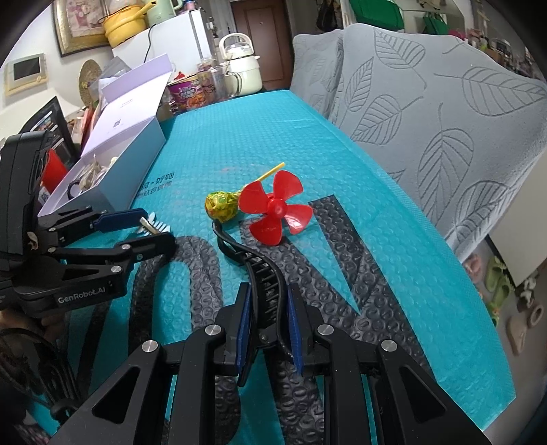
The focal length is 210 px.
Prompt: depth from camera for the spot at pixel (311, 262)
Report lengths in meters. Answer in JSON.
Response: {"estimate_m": 0.139}

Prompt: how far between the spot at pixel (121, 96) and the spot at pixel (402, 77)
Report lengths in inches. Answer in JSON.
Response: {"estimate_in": 26.1}

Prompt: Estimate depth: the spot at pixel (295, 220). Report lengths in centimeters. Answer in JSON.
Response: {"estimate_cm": 15.3}

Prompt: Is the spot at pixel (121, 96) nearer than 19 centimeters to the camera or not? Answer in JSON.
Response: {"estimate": false}

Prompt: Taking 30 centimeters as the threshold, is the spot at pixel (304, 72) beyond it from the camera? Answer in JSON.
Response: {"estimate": true}

